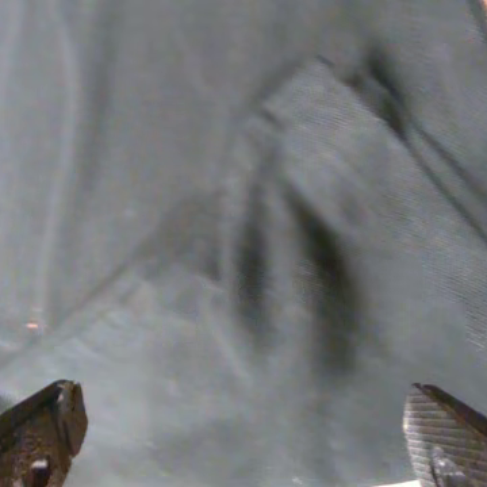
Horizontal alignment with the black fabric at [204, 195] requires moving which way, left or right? left
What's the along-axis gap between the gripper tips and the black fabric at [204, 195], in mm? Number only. 106
